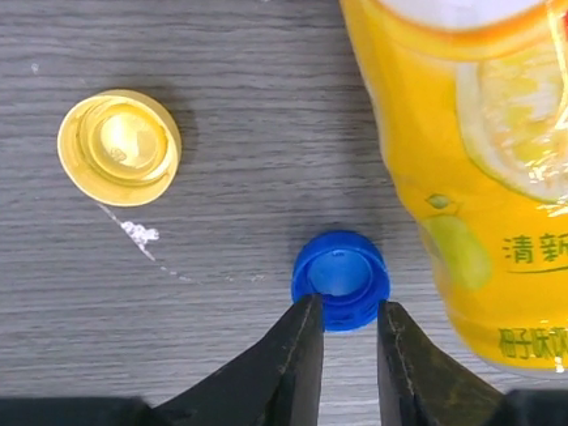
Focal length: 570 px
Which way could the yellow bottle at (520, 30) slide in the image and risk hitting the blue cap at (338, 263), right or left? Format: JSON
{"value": "left"}
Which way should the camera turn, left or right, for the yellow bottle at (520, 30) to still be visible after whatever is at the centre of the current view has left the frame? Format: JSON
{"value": "right"}
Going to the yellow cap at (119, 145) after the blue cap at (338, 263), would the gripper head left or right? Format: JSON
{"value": "left"}
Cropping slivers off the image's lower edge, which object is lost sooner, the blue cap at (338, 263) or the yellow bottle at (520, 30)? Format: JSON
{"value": "the blue cap"}
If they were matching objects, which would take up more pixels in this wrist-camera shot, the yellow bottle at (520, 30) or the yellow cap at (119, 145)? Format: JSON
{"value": "the yellow bottle"}
